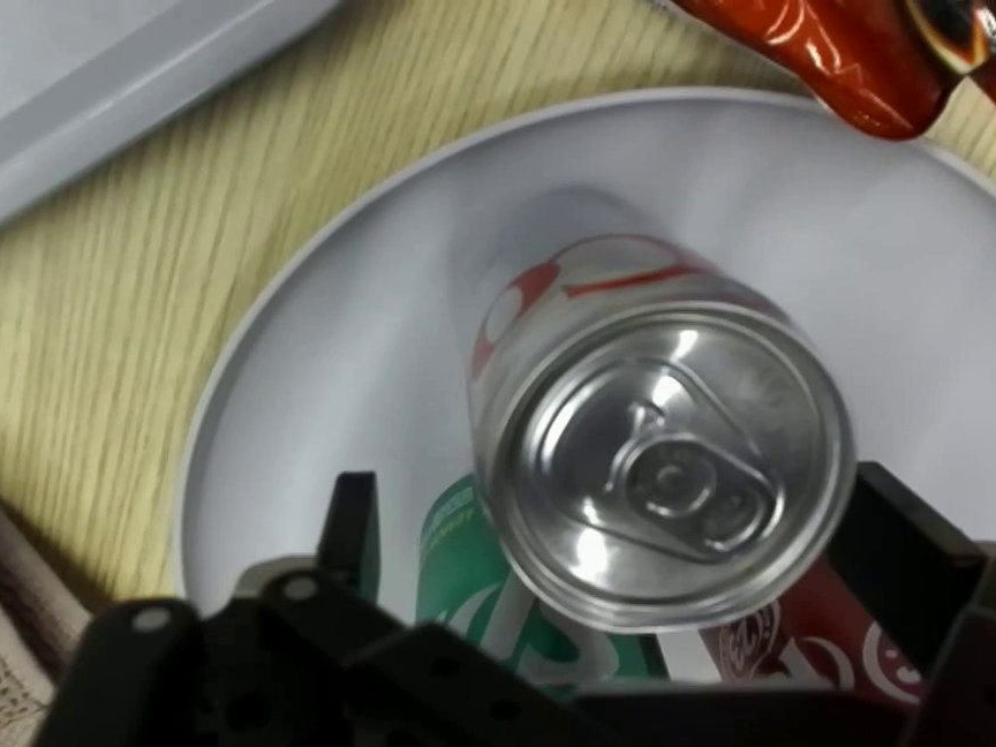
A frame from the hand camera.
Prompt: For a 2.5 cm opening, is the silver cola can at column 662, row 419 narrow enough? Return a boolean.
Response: False

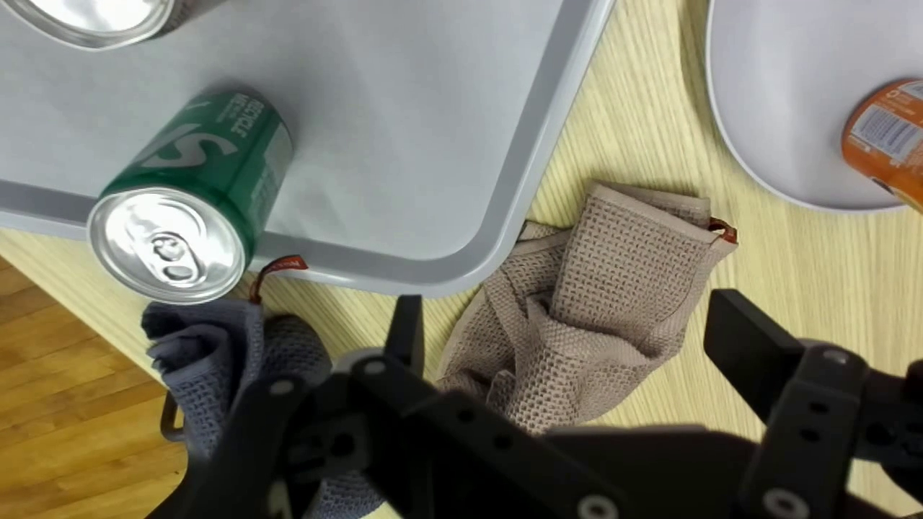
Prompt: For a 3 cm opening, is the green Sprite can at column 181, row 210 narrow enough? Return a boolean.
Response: False

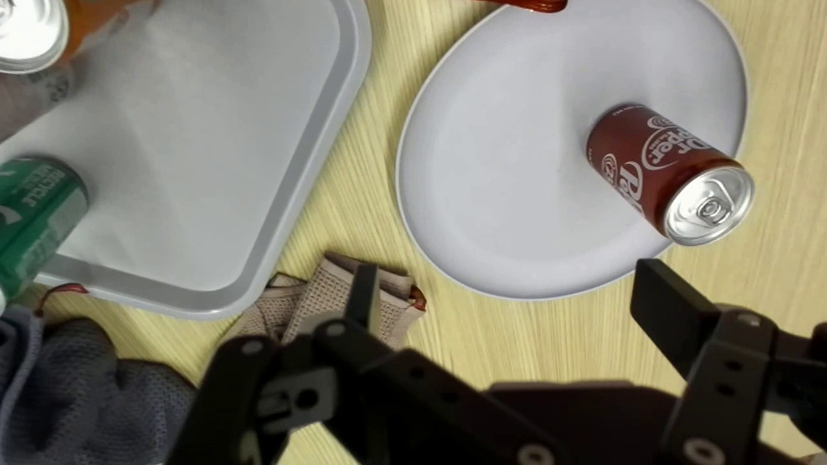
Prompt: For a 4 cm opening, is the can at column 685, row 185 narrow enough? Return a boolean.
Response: False

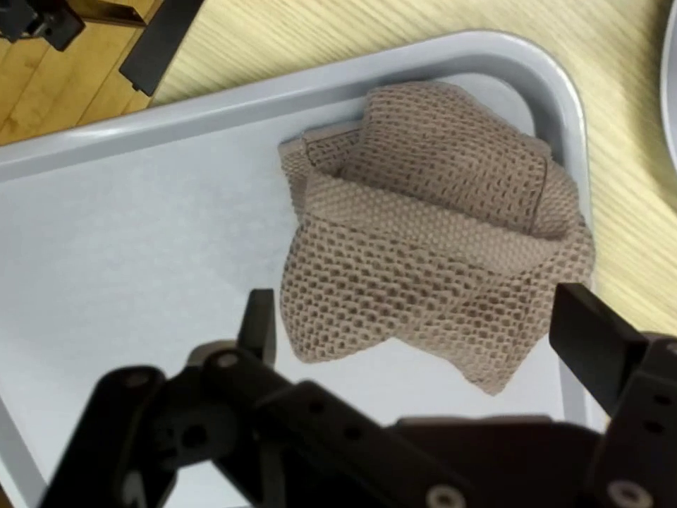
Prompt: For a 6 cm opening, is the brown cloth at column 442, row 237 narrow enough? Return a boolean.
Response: False

